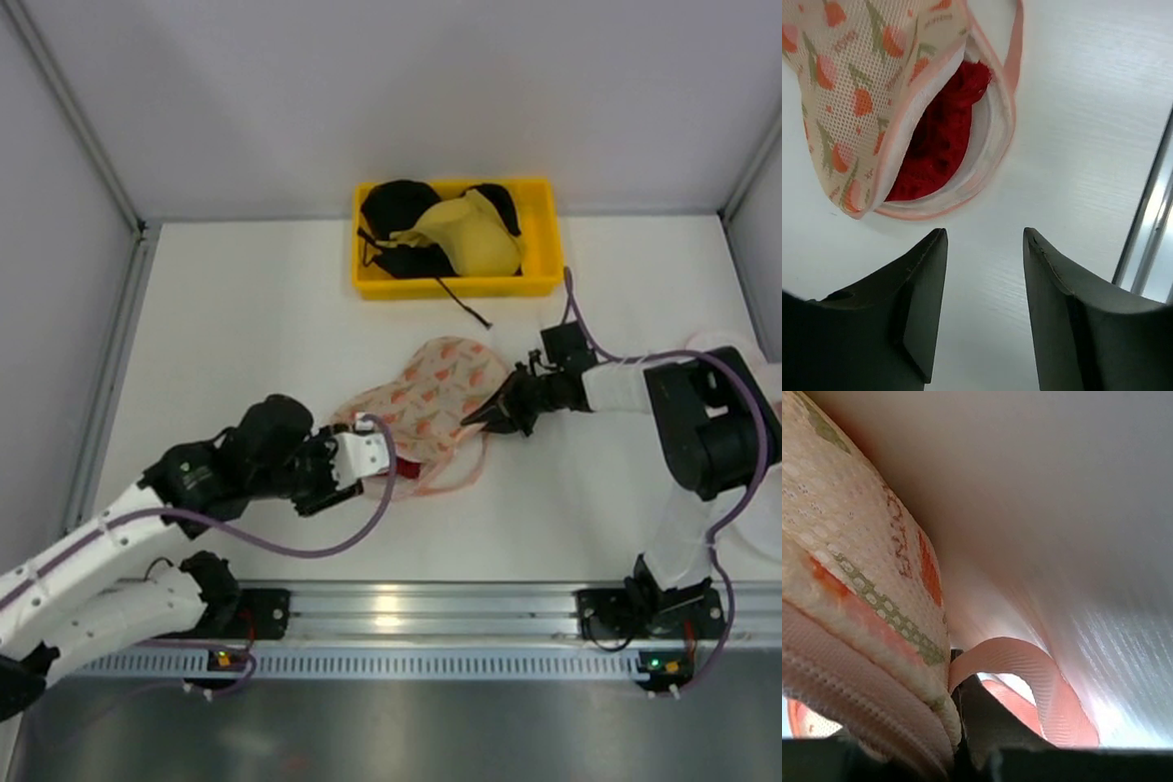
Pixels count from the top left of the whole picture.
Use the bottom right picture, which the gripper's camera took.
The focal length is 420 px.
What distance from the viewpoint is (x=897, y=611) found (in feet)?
0.249

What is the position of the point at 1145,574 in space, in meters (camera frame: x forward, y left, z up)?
(0.066, -0.026, 0.002)

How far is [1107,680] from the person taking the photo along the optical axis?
0.115m

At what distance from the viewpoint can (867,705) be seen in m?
0.064

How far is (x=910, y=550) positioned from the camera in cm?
9.3

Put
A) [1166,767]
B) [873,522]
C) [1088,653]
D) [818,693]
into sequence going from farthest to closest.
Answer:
[1088,653] > [873,522] > [818,693] > [1166,767]

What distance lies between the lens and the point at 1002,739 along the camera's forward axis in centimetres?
7.4

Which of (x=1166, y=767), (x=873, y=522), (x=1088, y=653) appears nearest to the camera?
(x=1166, y=767)

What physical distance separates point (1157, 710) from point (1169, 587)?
54mm

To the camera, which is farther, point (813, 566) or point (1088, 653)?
point (1088, 653)

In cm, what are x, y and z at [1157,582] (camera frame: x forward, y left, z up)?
(6.5, -2.7, 0.1)

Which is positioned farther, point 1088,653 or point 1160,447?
point 1088,653

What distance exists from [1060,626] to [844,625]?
0.216ft

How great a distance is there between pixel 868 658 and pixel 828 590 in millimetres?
12

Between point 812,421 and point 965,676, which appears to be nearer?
point 812,421

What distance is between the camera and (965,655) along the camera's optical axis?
12.2 cm

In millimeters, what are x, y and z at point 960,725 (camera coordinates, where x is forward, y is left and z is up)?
(81, 3, -27)

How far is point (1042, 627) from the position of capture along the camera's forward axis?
12.4 cm

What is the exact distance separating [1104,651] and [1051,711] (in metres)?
0.045

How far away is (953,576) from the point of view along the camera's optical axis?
15.5cm

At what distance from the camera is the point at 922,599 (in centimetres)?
8.7

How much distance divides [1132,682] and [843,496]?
79mm

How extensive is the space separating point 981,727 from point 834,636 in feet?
0.114
